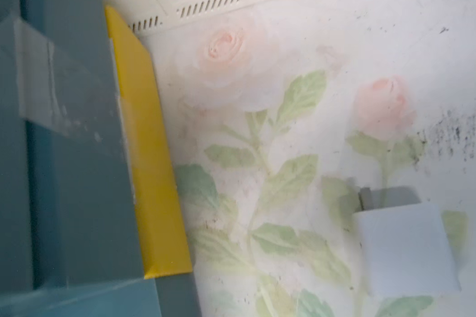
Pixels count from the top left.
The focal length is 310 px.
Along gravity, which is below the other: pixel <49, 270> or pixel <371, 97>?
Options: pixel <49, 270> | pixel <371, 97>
pixel <371, 97>
